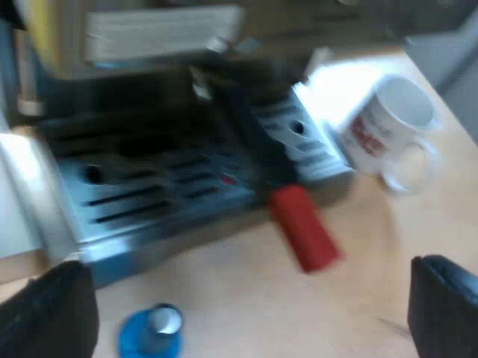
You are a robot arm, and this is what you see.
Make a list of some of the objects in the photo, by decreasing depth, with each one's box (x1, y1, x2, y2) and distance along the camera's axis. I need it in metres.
1. white mug: [339, 75, 440, 193], 0.564 m
2. metal slotted tray: [36, 90, 353, 286], 0.372 m
3. blue round knob: [118, 304, 183, 358], 0.308 m
4. black and red tool: [211, 79, 339, 273], 0.245 m

